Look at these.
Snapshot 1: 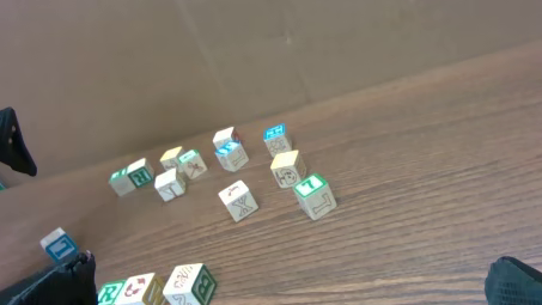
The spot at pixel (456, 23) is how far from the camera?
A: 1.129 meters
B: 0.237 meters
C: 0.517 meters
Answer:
C
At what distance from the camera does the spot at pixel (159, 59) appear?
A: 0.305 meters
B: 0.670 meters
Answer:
B
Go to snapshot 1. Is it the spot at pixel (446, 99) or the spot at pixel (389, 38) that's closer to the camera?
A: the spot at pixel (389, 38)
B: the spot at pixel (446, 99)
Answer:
B
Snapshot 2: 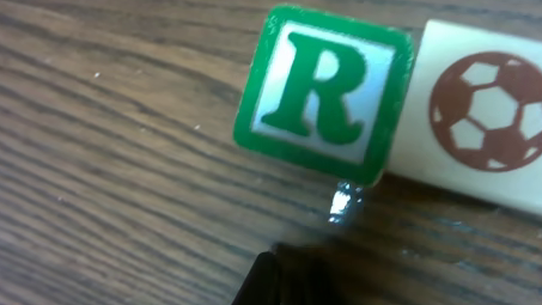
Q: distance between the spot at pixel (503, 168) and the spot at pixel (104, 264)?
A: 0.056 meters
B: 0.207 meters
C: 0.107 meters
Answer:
C
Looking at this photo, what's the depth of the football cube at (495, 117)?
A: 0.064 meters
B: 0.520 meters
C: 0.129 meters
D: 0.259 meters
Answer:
A
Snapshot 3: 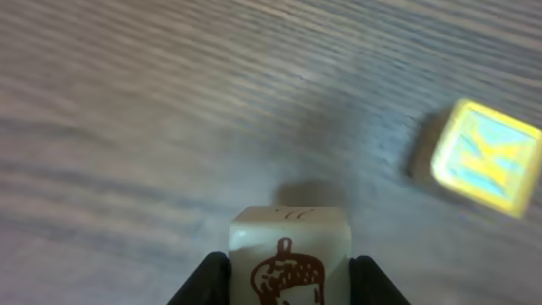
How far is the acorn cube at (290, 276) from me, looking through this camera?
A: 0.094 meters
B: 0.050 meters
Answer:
A
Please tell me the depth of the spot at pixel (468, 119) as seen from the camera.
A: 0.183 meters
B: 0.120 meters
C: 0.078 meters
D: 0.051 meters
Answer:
B
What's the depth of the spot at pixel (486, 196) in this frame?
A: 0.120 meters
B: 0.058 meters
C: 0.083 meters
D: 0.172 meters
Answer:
A
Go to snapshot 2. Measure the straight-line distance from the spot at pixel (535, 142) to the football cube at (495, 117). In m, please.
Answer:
0.008 meters
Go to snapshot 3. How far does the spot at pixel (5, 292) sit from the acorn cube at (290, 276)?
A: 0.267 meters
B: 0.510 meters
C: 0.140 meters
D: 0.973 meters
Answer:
C
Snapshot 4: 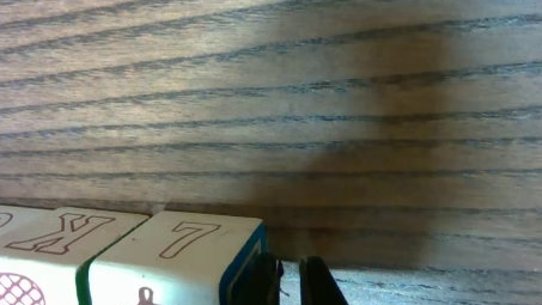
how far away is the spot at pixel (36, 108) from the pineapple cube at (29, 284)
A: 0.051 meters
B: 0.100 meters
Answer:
A
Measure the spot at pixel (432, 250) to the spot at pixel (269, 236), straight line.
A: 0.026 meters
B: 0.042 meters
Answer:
B
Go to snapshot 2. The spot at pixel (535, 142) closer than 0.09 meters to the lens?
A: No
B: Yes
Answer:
B
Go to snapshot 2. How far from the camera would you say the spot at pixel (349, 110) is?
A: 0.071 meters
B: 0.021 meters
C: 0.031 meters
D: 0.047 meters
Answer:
A
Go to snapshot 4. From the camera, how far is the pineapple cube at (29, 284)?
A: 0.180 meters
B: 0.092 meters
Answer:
B
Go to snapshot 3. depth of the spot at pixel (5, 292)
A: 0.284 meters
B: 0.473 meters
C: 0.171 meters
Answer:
C
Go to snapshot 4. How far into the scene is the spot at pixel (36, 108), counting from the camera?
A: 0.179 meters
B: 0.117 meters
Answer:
B
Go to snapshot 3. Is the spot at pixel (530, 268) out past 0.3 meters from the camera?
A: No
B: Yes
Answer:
A
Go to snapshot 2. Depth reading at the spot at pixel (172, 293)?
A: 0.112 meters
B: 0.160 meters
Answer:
A
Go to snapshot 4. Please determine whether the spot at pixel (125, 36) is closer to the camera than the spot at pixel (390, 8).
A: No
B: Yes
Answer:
A
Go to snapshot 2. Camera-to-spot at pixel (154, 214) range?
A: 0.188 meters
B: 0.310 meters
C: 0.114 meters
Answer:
C
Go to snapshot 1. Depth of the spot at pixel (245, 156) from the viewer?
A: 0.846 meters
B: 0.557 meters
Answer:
B
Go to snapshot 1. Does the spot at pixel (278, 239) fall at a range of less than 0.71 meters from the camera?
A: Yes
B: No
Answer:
A
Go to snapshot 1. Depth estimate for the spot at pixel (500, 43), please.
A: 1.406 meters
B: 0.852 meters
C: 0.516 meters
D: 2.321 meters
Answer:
C
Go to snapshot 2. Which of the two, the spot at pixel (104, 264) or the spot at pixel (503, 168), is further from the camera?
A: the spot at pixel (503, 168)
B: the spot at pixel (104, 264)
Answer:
B
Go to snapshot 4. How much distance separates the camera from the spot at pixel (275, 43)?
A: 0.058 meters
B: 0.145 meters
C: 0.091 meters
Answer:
C
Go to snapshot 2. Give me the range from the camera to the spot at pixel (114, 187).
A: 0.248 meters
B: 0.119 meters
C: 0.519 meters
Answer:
B
